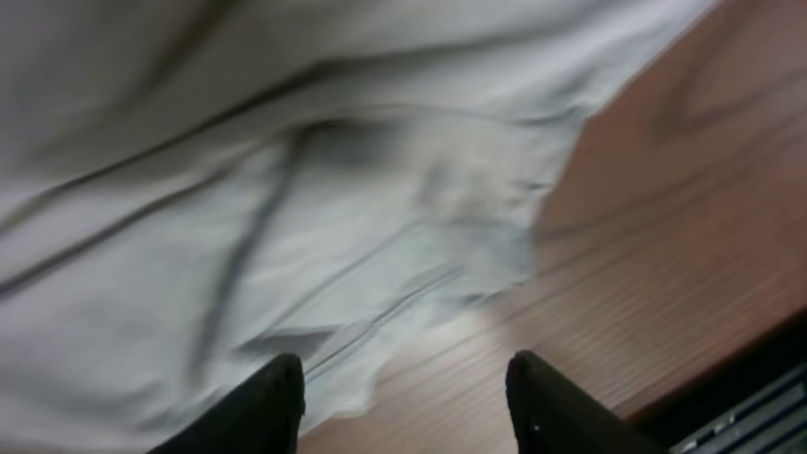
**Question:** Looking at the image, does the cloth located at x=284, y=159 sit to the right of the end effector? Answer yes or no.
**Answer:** No.

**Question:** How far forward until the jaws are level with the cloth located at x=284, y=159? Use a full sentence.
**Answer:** Along the tool axis, the cloth located at x=284, y=159 sits beyond the tool tip by 0.079m.

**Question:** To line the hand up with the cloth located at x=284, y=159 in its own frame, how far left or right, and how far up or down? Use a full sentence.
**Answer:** The alignment correction needed for the cloth located at x=284, y=159 in the end effector's frame is 0.045m to the left and 0.027m up.

